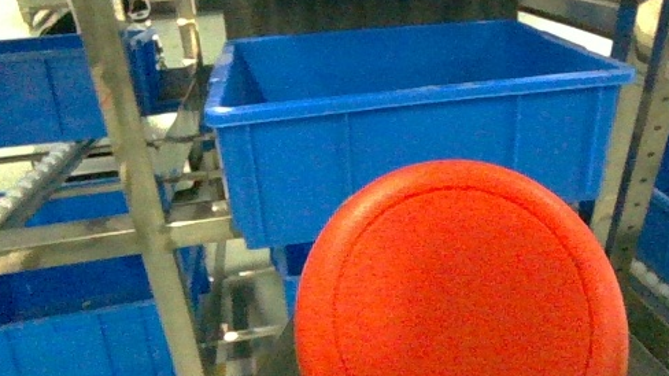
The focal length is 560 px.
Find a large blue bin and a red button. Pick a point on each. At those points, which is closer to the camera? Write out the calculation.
Large blue bin: pixel (417, 110), depth ≈ 56.8 cm
Red button: pixel (461, 306), depth ≈ 6.5 cm
Compare the depths: 6.5 < 56.8
Closer: red button
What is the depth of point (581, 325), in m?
0.065
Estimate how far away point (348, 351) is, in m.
0.064
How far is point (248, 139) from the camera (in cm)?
54.3
